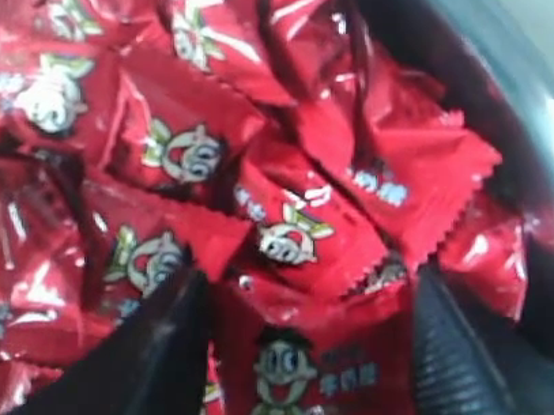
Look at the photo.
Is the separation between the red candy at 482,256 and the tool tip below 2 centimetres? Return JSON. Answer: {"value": false}
